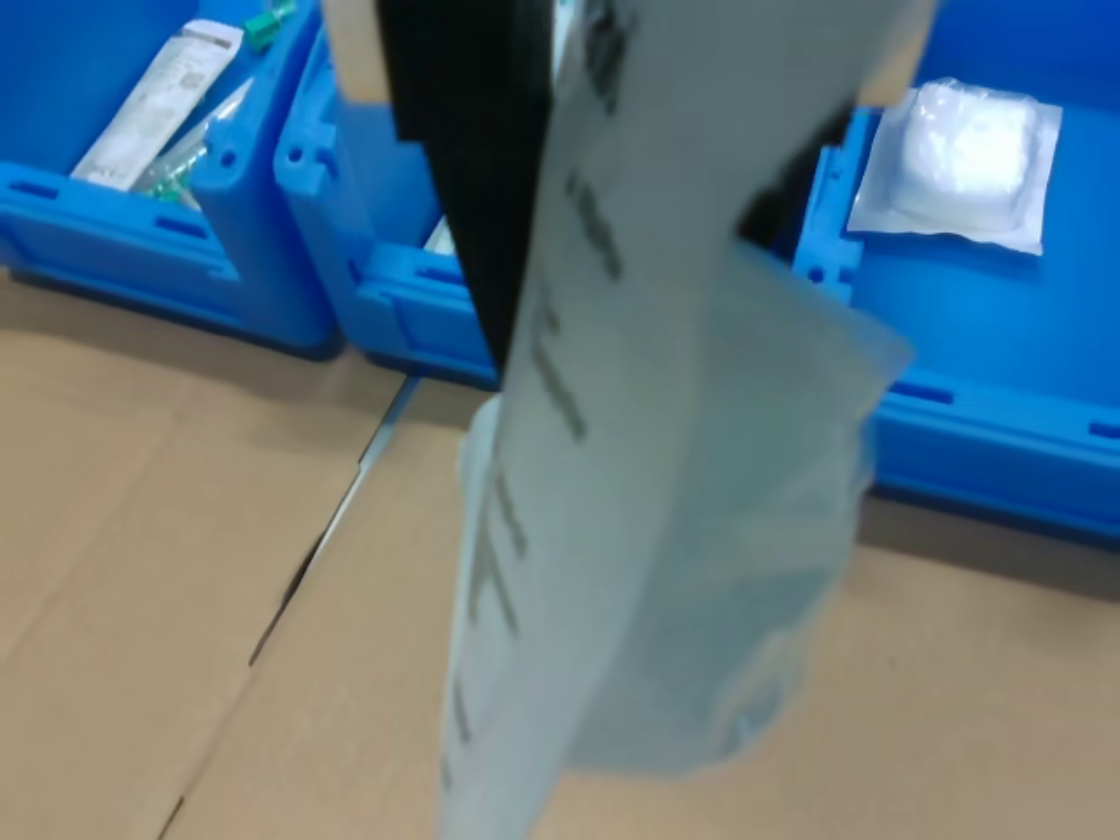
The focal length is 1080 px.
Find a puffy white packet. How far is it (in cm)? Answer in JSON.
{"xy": [959, 153], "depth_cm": 41.7}
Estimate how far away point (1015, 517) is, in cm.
36.1
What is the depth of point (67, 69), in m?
0.443
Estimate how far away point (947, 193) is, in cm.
41.6
